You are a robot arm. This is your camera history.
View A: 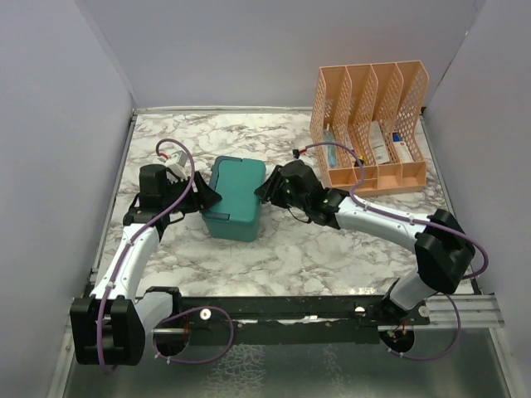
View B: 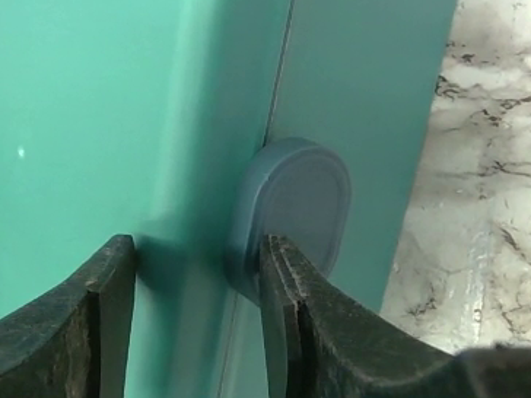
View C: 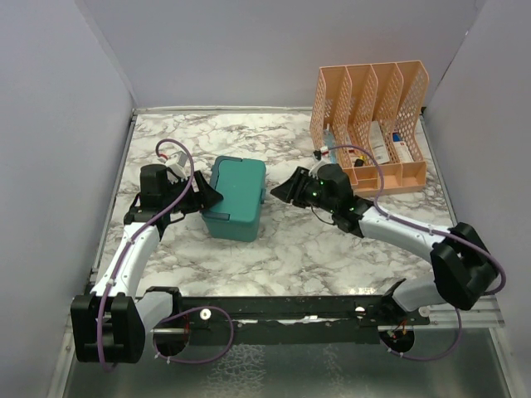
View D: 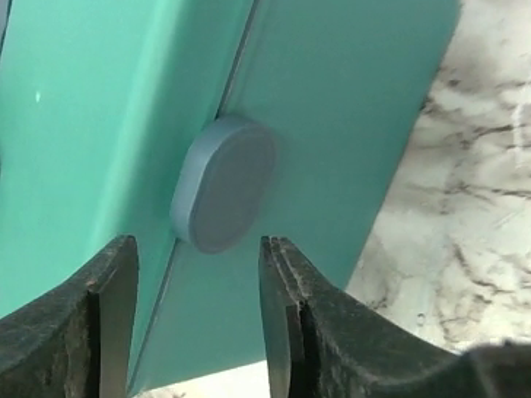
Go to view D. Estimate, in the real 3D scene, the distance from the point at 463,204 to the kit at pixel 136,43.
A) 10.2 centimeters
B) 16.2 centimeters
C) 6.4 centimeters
B)
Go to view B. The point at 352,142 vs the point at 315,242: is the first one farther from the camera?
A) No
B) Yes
B)
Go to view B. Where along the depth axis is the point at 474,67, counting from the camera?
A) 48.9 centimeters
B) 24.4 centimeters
B)
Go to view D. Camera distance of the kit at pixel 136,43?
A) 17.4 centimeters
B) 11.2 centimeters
A)
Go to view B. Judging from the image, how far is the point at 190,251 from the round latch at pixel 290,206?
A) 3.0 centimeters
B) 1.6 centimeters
A)
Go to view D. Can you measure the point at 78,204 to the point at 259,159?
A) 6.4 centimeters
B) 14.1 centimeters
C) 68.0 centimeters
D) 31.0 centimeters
A)
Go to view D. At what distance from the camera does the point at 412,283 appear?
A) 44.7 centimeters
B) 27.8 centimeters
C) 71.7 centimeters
B)
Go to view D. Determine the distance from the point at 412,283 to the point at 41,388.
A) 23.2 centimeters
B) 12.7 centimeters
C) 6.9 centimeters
A)
